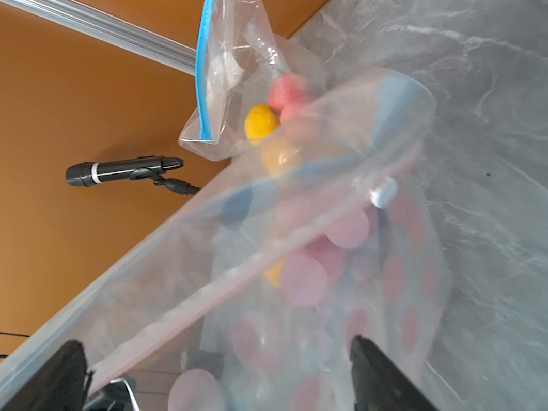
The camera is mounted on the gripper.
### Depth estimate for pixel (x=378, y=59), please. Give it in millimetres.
Roughly 443 millimetres.

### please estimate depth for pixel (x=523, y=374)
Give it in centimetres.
Approximately 26.9 centimetres.

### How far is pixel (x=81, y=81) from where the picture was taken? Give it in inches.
It's about 27.1 inches away.

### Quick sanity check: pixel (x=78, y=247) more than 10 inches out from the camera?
Yes.

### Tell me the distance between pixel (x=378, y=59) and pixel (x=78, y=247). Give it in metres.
That's roughly 0.628 metres.

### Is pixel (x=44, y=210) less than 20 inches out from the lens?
No.

